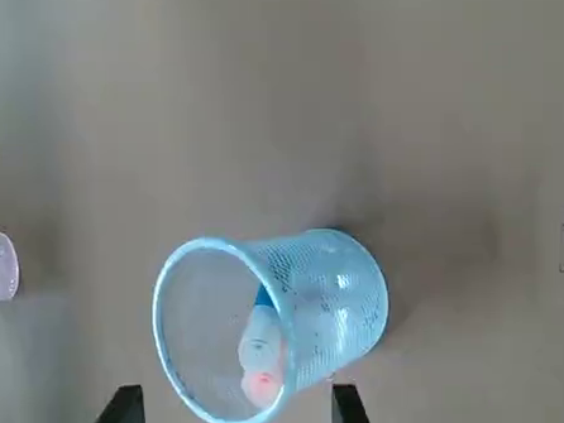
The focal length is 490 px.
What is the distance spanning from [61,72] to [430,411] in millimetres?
435

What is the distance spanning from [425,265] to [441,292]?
0.02 meters

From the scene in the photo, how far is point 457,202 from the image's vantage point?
25.1 cm

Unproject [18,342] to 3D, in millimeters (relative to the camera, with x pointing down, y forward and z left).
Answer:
(156, 561, 312)

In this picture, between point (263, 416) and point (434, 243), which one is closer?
point (263, 416)

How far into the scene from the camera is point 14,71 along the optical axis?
0.53 metres

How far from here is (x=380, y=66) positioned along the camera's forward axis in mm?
274

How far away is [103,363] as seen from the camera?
453 millimetres

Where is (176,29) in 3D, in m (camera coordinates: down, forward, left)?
(-0.137, 0.370, 0.080)

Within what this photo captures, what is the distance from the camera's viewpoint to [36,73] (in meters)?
0.50

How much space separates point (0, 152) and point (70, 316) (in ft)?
0.73

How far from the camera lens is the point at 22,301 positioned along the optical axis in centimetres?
54.8

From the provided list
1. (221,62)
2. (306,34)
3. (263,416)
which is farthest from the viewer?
(221,62)

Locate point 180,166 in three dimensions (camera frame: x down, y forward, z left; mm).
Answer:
(-35, 375, 78)

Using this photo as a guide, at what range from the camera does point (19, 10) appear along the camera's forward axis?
515mm

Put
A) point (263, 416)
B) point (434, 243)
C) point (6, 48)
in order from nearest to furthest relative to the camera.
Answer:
point (263, 416) → point (434, 243) → point (6, 48)

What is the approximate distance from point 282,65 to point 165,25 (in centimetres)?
12.2

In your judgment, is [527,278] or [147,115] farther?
[147,115]

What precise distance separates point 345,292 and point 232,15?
20.8 cm

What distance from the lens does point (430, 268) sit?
0.857 ft

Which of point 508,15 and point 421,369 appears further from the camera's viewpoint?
point 421,369

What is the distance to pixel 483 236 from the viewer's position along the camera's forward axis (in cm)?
24.4

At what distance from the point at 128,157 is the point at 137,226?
0.196 feet
